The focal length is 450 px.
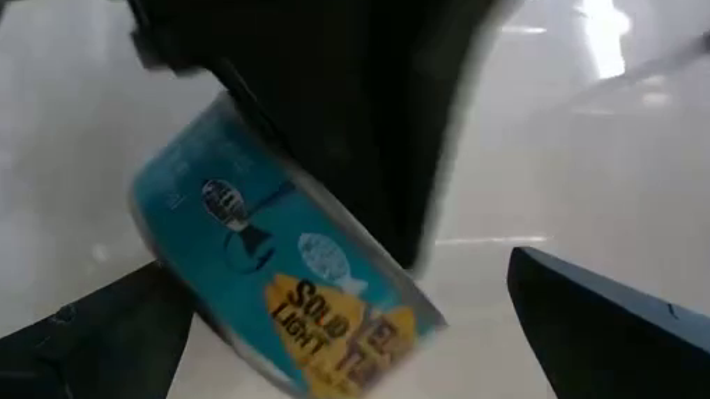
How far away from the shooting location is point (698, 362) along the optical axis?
0.213 feet

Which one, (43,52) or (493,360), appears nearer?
(43,52)

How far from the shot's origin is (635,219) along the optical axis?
236 millimetres

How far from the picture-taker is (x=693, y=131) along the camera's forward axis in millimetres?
263

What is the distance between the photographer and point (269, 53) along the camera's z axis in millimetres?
66

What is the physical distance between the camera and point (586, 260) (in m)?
0.22

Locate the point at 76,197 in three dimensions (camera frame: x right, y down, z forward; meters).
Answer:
(-0.093, -0.001, 0.144)

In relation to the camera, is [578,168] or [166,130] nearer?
[166,130]

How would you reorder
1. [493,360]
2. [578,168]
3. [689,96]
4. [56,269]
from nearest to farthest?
1. [56,269]
2. [493,360]
3. [578,168]
4. [689,96]

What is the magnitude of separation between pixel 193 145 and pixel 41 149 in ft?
0.33

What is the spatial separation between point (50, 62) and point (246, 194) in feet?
0.41

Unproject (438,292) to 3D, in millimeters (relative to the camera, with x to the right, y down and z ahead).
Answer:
(34, 38, 189)

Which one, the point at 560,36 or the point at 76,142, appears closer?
the point at 76,142

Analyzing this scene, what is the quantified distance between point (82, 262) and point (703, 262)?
29.1 centimetres

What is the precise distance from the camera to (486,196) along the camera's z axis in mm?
205

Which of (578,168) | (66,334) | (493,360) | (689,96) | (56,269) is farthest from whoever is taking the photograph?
(689,96)

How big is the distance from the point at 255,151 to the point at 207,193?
0.035 feet

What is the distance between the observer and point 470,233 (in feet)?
0.65

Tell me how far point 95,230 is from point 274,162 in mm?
102

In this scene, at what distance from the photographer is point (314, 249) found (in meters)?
0.08

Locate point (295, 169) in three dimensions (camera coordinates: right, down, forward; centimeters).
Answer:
(-1.0, -0.5, 7.7)

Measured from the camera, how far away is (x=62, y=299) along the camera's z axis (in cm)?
13.8
